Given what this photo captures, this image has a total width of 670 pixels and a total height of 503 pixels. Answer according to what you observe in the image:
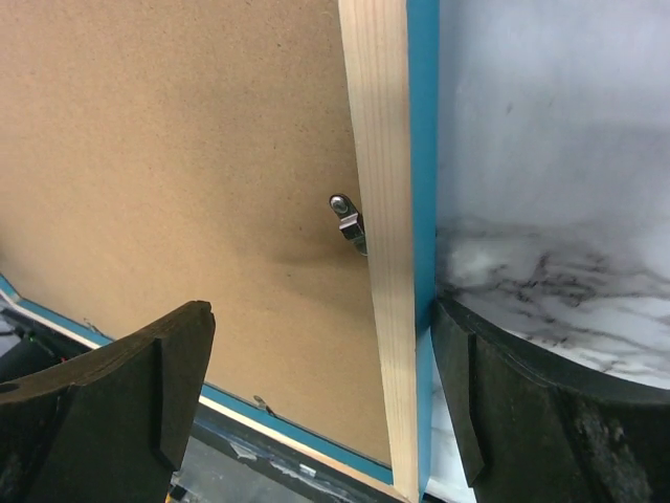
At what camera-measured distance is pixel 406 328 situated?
13.8 centimetres

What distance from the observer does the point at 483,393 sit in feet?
0.324

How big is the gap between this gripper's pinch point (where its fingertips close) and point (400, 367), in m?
0.037

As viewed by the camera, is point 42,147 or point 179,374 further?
point 42,147

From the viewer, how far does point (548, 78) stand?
0.295 ft

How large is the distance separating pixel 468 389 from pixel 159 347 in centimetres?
8.1

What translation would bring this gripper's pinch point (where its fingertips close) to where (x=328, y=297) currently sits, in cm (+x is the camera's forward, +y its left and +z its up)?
(2.5, -0.2, 0.1)

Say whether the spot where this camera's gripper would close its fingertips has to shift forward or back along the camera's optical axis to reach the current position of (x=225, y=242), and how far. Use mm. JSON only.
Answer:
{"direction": "forward", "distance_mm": 37}

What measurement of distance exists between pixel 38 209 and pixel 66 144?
0.094 meters

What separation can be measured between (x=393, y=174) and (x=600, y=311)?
7.5 cm

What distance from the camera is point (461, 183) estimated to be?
0.381ft

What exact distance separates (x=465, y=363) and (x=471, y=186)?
4.9cm

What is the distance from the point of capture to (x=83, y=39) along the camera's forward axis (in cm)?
15.1

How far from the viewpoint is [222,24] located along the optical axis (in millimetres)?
119

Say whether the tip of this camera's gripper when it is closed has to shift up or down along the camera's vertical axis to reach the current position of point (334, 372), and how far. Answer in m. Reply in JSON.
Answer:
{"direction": "down", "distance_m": 0.041}

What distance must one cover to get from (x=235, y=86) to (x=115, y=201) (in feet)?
0.392

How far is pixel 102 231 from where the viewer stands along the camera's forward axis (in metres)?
0.241

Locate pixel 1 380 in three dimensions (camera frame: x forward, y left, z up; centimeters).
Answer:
(47.1, 39.0, -14.7)

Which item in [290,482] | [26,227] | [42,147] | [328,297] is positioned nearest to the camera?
[328,297]

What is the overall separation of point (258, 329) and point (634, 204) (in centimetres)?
17.6

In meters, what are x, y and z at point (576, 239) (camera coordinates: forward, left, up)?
(0.110, -0.064, 0.004)

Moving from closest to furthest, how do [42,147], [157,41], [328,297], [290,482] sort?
1. [157,41]
2. [328,297]
3. [42,147]
4. [290,482]

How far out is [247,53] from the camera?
121mm

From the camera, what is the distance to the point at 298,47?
11.2 cm

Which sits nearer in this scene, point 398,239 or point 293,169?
point 398,239

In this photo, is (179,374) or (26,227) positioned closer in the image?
(179,374)

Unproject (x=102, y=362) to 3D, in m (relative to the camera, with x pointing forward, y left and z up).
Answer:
(0.088, 0.051, -0.023)
